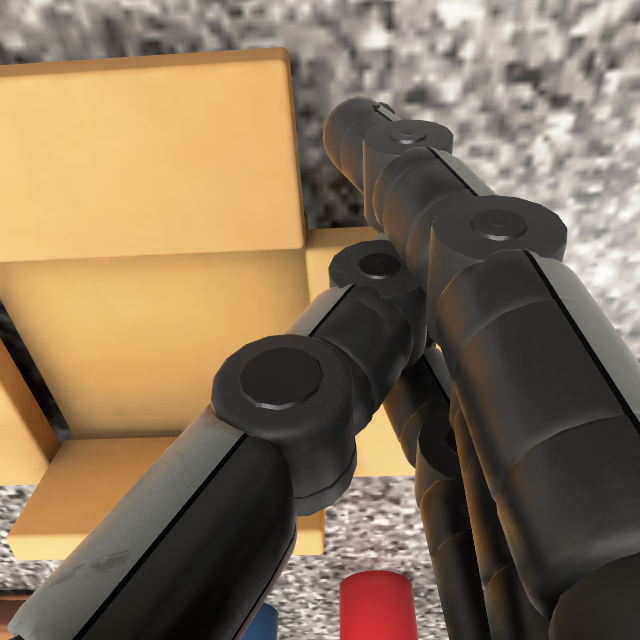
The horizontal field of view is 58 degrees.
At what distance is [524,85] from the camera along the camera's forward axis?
183 mm

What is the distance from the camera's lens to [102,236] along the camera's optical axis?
188 millimetres

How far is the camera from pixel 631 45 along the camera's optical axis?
174 millimetres

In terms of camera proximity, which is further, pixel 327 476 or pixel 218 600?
pixel 327 476

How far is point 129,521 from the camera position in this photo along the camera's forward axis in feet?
0.23

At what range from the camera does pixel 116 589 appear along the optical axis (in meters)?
0.06

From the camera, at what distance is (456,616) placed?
87 millimetres

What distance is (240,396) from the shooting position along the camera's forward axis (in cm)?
8.4

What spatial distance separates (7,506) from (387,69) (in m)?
0.33

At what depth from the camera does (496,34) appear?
0.17m

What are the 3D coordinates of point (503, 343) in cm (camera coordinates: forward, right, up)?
(6.1, 1.9, -0.2)

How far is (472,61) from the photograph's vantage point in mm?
178

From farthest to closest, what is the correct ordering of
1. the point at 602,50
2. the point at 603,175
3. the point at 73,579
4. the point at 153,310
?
the point at 153,310
the point at 603,175
the point at 602,50
the point at 73,579

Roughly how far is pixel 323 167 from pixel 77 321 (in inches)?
4.90

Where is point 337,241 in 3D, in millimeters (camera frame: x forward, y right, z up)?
(193, 6, 26)

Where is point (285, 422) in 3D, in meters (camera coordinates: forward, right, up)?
(0.080, -0.005, -0.014)

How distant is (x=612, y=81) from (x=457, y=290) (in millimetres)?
152

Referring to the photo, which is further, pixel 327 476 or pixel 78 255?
pixel 78 255

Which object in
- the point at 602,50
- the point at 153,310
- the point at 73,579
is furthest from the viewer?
the point at 153,310

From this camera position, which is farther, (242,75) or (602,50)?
(602,50)

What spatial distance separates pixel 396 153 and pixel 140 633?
0.08m

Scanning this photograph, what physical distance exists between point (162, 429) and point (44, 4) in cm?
19.0

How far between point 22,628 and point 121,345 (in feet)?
0.65
